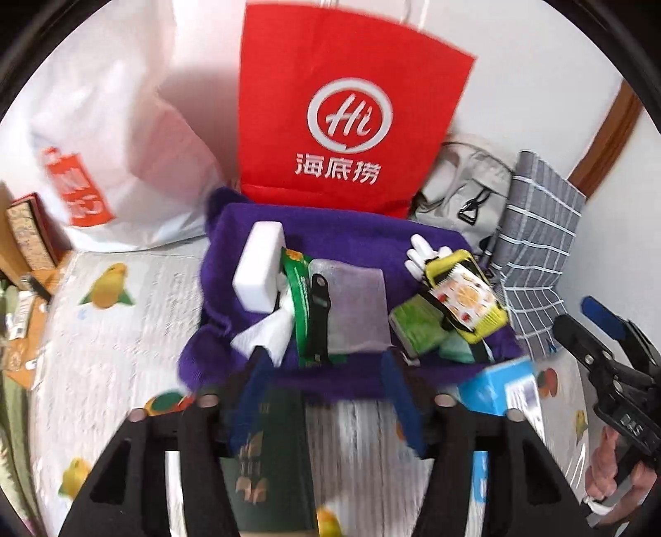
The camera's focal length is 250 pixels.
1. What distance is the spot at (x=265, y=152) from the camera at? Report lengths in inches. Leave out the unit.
9.5
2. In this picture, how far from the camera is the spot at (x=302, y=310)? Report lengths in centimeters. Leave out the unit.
23.3
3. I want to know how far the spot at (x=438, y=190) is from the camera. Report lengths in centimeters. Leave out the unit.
31.6
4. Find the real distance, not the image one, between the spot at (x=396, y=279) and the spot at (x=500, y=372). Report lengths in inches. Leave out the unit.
6.5
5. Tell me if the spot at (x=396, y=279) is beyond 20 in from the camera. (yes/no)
no
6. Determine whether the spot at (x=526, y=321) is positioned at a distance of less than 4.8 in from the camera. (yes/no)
no
